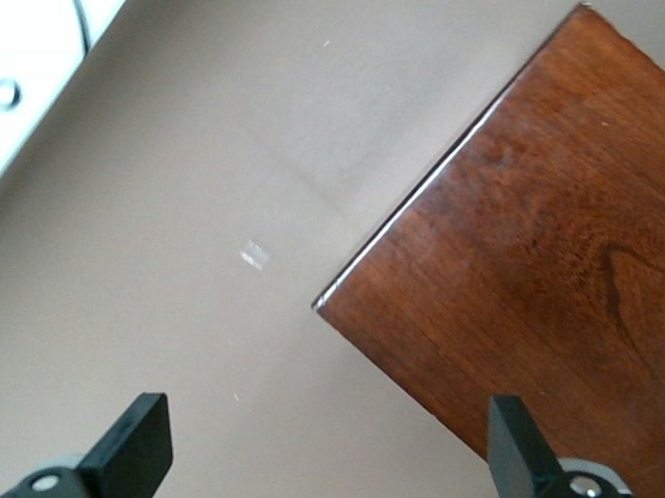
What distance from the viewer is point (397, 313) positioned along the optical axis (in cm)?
36.7

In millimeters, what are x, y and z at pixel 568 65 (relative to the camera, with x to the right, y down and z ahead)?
(145, -113, 336)

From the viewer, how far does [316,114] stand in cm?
56.5

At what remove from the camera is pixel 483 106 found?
543mm

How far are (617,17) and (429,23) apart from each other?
17.5 centimetres

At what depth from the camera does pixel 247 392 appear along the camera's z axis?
2.012ft

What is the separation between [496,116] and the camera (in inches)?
13.57

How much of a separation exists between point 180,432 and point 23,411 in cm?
20.1

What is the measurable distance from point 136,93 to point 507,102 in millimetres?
412

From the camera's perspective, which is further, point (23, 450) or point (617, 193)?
point (23, 450)

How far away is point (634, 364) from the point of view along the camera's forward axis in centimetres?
35.3

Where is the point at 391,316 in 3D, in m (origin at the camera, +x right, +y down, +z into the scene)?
(0.040, 0.045, 0.368)

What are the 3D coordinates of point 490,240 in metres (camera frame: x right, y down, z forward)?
(0.102, -0.006, 0.354)

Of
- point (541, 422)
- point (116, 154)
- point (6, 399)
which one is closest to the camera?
point (541, 422)

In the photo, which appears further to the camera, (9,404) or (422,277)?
(9,404)

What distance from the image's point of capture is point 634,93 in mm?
333

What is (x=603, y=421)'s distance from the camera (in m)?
0.359

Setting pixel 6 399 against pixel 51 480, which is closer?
pixel 51 480

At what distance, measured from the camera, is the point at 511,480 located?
0.427ft

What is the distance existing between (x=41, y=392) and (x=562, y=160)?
0.624m

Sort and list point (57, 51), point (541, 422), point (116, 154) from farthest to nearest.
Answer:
1. point (116, 154)
2. point (57, 51)
3. point (541, 422)

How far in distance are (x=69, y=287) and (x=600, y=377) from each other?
0.551 metres

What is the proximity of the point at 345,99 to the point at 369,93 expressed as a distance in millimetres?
25
